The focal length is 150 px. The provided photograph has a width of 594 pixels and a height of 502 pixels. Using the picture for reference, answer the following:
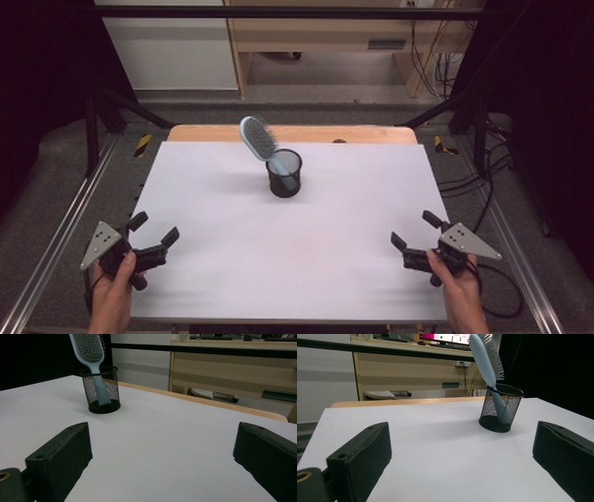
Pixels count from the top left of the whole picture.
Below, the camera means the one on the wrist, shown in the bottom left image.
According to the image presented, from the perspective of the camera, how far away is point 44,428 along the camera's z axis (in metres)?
0.314

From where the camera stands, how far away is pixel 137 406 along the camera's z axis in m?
0.410

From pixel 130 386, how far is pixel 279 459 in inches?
23.74

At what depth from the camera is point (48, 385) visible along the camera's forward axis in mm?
574

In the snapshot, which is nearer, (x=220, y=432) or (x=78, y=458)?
(x=78, y=458)

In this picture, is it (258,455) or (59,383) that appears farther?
(59,383)

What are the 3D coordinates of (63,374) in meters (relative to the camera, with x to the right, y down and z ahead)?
(-0.625, -0.324, 1.125)

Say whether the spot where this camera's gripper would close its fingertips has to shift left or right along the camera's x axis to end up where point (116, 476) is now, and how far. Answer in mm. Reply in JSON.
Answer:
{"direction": "left", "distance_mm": 52}

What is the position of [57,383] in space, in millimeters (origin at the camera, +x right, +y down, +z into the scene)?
(-358, -137, 599)

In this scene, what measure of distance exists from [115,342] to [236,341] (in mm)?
1210

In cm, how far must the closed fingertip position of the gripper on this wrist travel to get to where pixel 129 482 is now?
12.3

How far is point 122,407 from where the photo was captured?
401 mm

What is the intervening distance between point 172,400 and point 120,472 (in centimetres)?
28.2

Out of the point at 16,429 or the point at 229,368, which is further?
the point at 229,368

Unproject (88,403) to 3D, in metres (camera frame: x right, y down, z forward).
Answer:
(-0.146, -0.036, 0.373)

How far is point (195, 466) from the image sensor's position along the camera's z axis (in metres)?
0.224

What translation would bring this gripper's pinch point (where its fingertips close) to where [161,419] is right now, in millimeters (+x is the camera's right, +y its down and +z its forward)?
(21, -4, 237)

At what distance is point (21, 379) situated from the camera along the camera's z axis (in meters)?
0.900

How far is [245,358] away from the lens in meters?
1.158

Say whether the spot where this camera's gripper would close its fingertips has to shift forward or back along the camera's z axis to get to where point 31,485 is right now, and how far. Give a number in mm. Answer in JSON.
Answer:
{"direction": "back", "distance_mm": 56}

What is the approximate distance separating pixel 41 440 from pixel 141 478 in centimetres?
20.3

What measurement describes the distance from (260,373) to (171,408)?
1.141 metres

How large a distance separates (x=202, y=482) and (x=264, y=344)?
1.281m

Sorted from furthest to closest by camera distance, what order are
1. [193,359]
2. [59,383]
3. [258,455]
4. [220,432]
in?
[193,359], [59,383], [220,432], [258,455]

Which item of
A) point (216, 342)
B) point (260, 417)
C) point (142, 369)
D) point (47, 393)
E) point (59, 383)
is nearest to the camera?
point (260, 417)

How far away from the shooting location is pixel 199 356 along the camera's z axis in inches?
52.55

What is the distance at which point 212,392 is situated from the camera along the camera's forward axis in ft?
6.668
